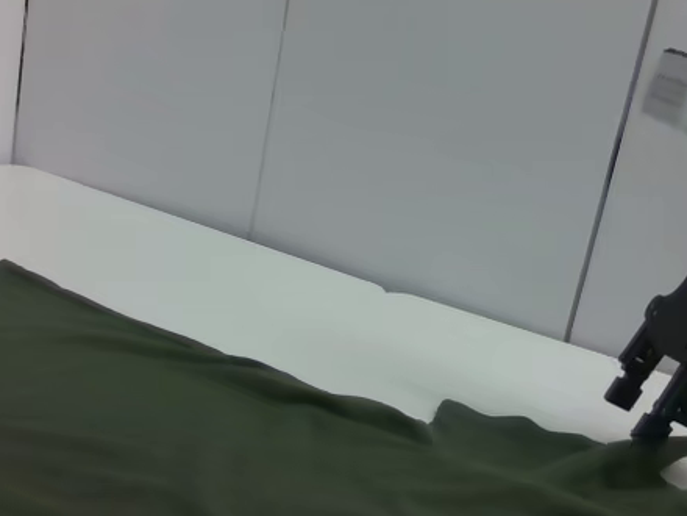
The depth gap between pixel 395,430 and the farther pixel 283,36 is 17 in.
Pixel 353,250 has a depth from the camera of 41 in.
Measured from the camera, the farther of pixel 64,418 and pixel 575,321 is pixel 575,321.
